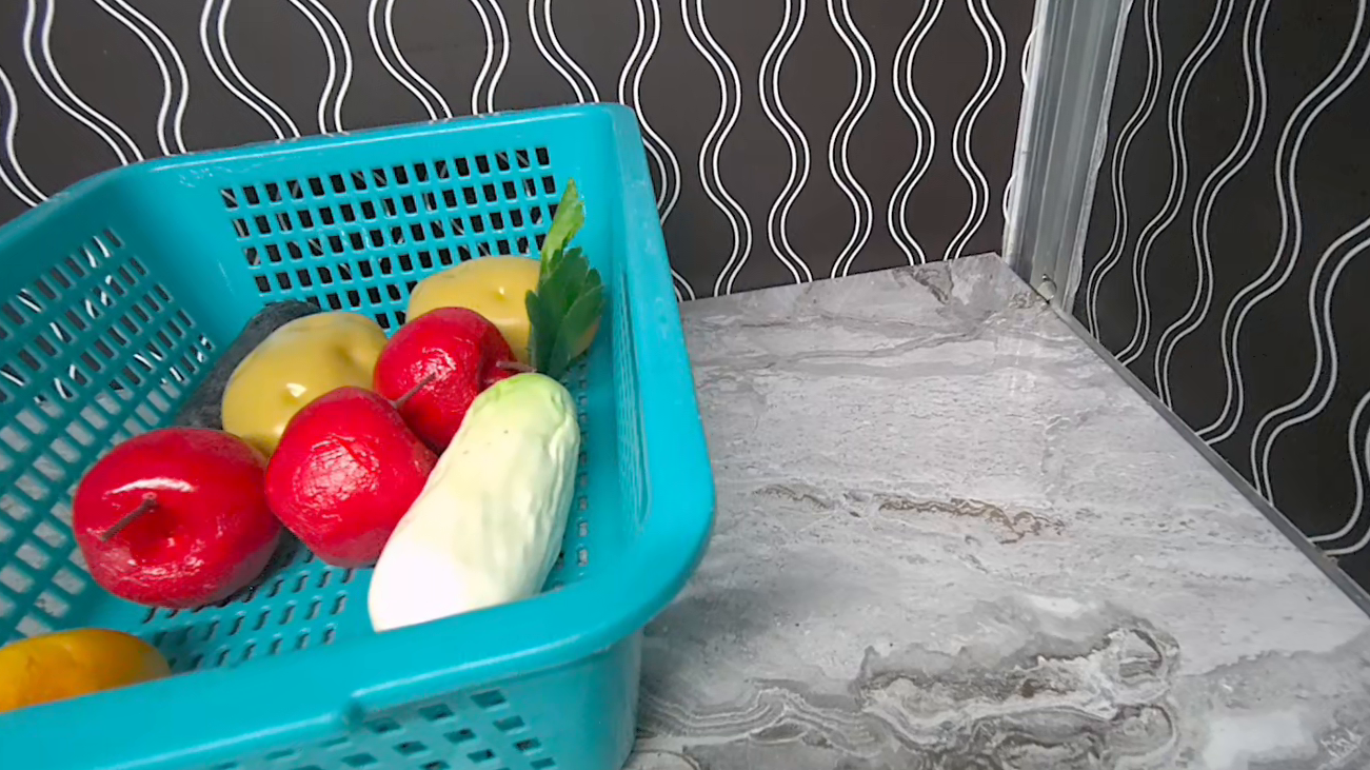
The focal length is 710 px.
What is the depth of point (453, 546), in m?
0.22
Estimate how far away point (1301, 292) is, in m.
0.31
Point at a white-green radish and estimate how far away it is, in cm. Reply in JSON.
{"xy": [471, 552], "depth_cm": 21.7}
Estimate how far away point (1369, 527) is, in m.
0.30
